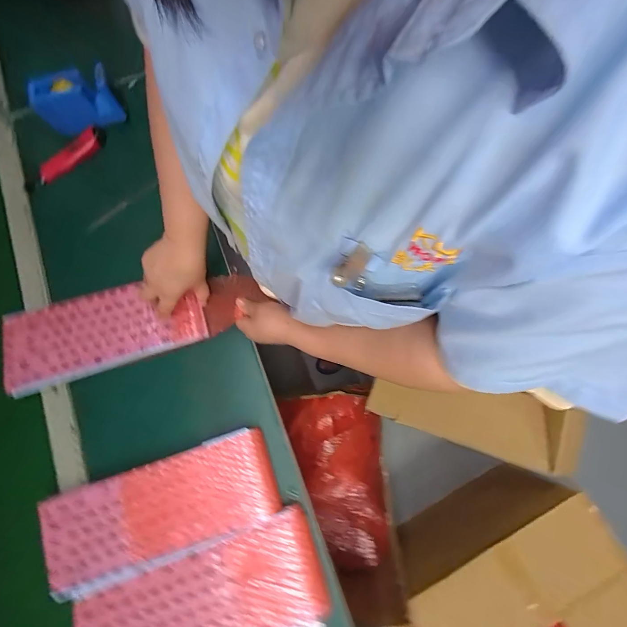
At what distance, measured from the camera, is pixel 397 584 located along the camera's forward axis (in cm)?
76.1

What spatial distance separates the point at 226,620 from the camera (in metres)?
0.430

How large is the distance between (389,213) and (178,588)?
54.4 centimetres

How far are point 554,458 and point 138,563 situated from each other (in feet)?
3.022

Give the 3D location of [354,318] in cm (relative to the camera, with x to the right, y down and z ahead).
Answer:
(3.0, 0.3, 25.1)

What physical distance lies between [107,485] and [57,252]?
397mm

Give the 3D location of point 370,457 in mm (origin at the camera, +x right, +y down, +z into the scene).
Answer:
(169, 425, 1000)

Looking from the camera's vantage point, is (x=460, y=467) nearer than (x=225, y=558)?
No

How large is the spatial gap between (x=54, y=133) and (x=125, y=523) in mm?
681

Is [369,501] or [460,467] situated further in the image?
[460,467]

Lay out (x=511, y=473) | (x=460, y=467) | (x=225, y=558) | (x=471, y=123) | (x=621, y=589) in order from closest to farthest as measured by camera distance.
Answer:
(x=471, y=123), (x=225, y=558), (x=621, y=589), (x=511, y=473), (x=460, y=467)

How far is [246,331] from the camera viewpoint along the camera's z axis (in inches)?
19.36

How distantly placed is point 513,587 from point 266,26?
1.166 metres

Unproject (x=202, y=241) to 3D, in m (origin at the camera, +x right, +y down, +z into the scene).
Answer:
(-0.158, -0.103, 0.480)

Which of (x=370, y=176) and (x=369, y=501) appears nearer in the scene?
(x=370, y=176)

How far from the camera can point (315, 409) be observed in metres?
0.959

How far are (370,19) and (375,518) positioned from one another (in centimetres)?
110.2

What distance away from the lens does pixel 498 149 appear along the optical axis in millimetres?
131

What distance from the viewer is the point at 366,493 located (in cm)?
94.8

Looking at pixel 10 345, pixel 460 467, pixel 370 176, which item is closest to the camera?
pixel 370 176

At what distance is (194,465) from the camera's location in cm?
47.9

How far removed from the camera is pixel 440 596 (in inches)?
33.31

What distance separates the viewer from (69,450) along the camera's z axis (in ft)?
1.733
